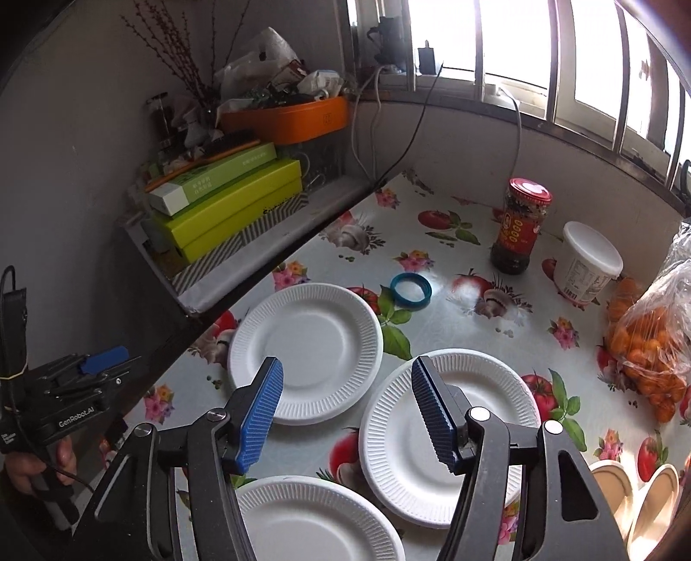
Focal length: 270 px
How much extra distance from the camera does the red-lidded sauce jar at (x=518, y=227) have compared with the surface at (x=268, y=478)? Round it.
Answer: 11 centimeters.
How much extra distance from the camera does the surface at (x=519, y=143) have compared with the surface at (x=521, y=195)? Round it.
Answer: 8 centimeters.
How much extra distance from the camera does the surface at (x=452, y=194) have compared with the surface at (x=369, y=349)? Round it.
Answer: 25 centimeters.
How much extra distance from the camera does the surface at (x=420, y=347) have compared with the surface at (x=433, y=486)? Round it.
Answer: 11 centimeters.
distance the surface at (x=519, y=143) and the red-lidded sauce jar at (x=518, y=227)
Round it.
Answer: 20 centimeters.
